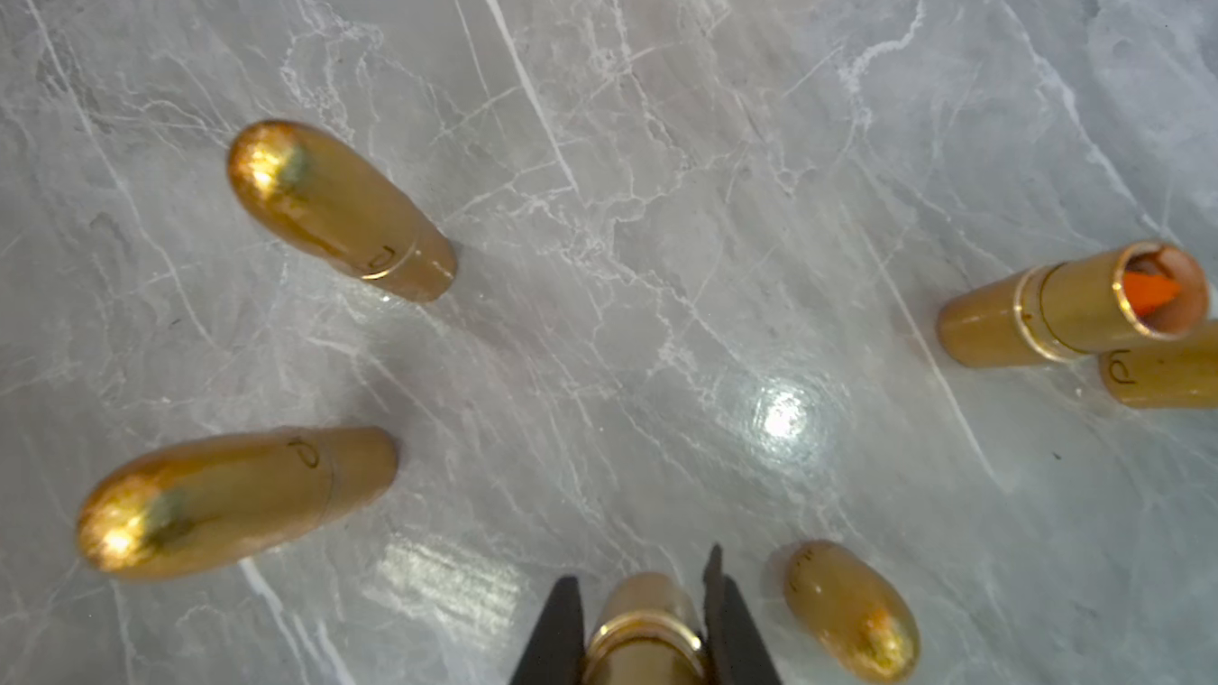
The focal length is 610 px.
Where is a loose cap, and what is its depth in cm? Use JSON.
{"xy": [851, 609], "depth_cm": 11.4}
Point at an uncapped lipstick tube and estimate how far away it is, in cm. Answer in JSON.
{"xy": [642, 681], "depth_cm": 6.5}
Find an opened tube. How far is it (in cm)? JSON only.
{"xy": [1065, 307], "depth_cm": 11.4}
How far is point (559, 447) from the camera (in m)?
0.150
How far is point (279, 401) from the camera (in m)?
0.152
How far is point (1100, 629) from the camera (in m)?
0.144
